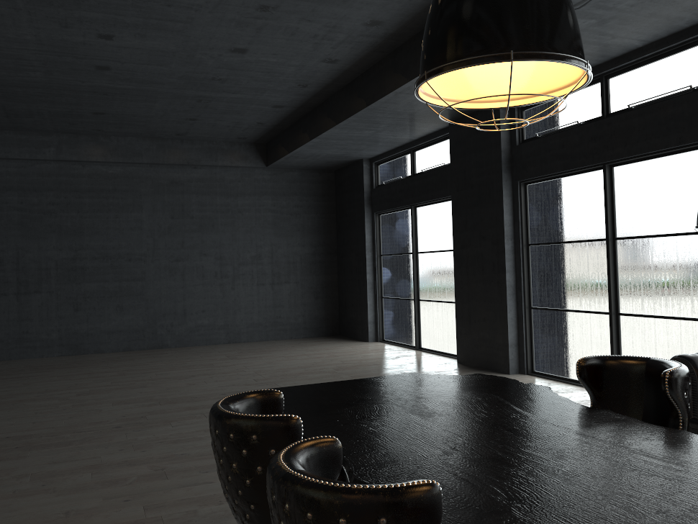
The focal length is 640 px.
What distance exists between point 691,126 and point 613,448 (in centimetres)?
524

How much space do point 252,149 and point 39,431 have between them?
8546mm

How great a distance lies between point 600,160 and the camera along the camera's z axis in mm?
7391

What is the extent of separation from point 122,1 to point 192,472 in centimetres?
468

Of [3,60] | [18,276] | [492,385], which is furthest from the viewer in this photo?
[18,276]

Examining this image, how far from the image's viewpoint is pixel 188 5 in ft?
21.8

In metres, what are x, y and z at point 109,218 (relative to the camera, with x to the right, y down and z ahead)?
(-4.83, -0.88, 12.89)

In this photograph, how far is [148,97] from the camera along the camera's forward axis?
33.1 feet

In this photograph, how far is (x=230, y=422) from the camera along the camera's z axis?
6.55 ft

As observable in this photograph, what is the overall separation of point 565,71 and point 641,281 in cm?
534

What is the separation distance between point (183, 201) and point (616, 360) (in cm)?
1166

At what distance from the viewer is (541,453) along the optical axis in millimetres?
2077

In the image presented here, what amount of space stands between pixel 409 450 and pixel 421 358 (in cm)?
868

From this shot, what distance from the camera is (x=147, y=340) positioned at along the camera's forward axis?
1313 centimetres

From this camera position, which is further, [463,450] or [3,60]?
[3,60]

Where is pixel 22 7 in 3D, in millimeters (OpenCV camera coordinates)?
(-3371, -2628, 6582)

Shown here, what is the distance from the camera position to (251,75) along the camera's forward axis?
357 inches

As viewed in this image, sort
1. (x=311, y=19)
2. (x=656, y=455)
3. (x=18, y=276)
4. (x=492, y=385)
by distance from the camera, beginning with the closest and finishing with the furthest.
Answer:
(x=656, y=455)
(x=492, y=385)
(x=311, y=19)
(x=18, y=276)

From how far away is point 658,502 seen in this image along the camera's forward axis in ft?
5.32

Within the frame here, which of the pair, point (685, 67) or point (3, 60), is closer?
point (685, 67)

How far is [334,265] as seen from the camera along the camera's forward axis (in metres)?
14.7

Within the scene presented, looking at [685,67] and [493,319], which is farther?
[493,319]

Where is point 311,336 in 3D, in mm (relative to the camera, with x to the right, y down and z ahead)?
(-853, 1683, 14480)
